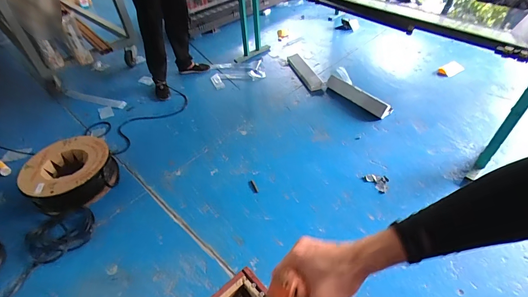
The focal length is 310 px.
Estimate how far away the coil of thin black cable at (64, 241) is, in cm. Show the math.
Opposite edges: (28, 251), (94, 216)
True size ≈ 36.1 cm
Size in the image = √((94 − 28)² + (251 − 216)²) = 75 px
Depth = focal length × true size / size in the image = 310 × 36.1 / 75 = 149.2 cm
